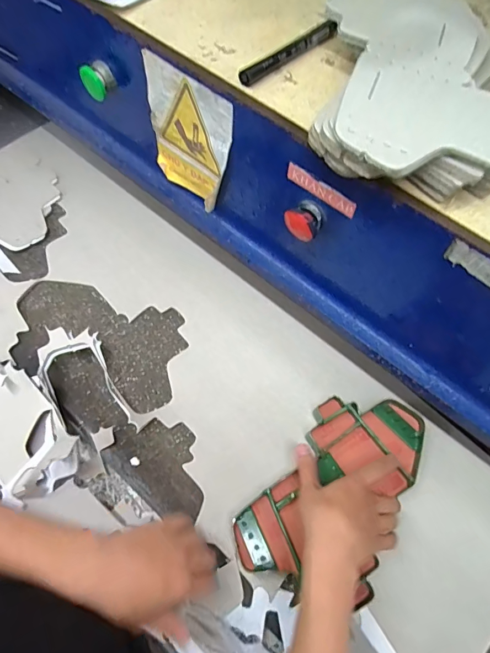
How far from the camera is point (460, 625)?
50.3 centimetres

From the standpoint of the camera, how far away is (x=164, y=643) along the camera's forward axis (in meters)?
0.486

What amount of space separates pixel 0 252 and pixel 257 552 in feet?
1.971

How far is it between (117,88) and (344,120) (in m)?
0.360

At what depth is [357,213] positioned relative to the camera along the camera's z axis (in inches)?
15.57

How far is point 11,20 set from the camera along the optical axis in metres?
0.583

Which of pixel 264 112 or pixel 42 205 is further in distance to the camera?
pixel 42 205

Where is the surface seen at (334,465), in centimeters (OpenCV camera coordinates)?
(11.8, 18.5, 54.0)

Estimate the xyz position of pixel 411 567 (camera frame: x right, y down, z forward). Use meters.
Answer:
(0.229, 0.331, 0.559)

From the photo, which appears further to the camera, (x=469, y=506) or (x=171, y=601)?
(x=469, y=506)

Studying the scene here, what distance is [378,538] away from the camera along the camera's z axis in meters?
0.438

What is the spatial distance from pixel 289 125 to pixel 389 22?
14.9cm

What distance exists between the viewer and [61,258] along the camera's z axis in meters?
0.678

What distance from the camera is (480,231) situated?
1.145ft

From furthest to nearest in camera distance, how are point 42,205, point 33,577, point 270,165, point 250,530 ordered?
point 42,205
point 250,530
point 270,165
point 33,577

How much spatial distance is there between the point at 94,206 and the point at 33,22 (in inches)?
10.36

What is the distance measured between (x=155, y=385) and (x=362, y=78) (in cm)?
45.4

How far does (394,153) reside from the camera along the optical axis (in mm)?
310

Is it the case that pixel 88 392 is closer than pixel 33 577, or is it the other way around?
pixel 33 577

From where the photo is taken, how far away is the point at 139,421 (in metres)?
0.560

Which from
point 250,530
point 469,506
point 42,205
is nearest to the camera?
point 250,530

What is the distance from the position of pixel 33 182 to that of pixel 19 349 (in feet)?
1.055

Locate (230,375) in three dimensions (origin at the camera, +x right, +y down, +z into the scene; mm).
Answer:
(-22, 73, 613)
